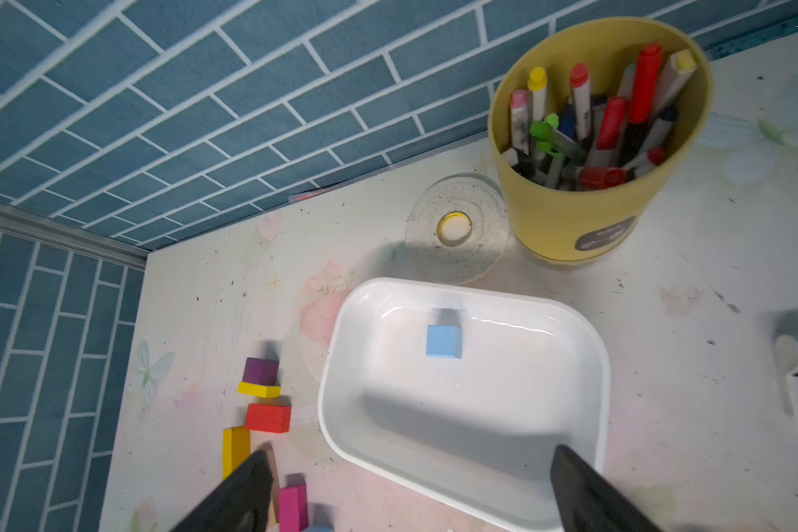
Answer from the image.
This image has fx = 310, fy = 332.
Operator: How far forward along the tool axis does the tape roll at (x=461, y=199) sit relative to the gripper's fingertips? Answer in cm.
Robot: 31.8
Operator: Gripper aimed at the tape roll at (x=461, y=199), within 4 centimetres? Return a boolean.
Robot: False
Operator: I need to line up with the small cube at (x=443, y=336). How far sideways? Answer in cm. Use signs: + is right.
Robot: 3.8
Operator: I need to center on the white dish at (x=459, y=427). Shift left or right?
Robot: right
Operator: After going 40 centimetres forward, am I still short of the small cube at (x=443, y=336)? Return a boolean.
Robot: False
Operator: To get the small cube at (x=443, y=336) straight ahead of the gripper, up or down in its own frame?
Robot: down
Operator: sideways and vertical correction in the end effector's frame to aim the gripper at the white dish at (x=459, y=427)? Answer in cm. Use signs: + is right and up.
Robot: 5.4, -17.5
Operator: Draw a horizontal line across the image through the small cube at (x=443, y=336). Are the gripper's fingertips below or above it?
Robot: Below
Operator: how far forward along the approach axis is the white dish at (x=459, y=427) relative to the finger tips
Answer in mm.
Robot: 160
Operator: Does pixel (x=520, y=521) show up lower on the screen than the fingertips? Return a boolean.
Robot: True
